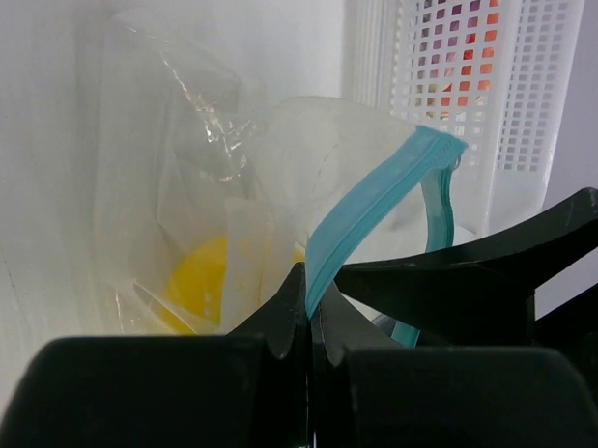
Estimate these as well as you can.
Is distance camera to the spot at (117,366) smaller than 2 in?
yes
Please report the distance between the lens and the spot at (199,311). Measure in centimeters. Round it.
I'd estimate 20 cm.
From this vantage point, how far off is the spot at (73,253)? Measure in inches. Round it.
Somewhere near 6 in.
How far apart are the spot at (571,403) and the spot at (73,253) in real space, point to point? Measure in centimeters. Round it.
It comes to 18 cm.
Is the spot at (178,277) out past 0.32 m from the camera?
no
